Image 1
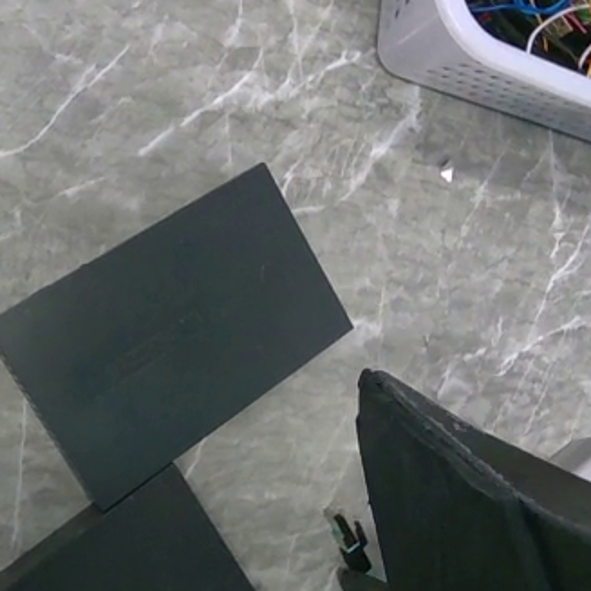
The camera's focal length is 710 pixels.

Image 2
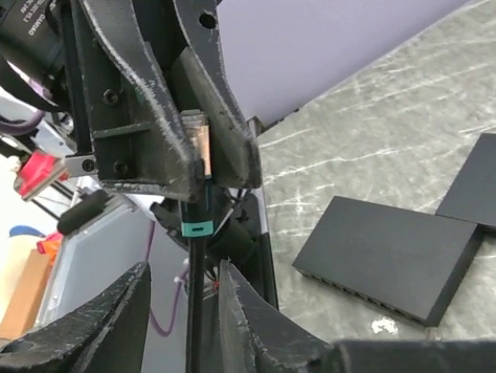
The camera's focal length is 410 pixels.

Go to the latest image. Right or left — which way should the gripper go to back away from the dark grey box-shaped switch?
Left
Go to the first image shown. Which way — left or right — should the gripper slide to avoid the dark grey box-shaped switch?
Right
